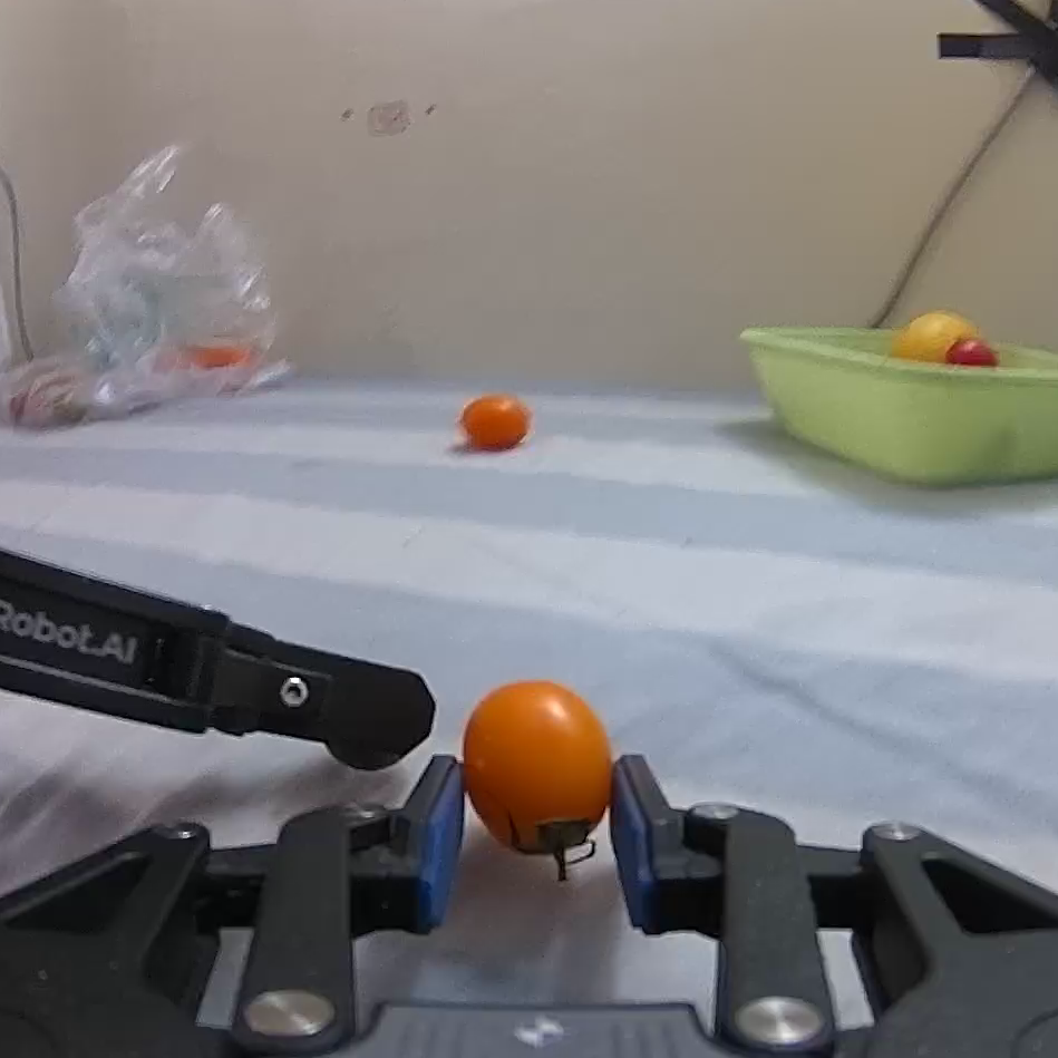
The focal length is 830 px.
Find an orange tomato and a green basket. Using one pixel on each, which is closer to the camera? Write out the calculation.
Orange tomato: at (535, 766), depth ~ 12.7 cm
Green basket: at (932, 420), depth ~ 30.9 cm
Depths: 12.7 < 30.9
Closer: orange tomato
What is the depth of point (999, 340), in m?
0.479
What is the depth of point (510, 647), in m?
0.228
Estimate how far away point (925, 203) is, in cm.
46.2
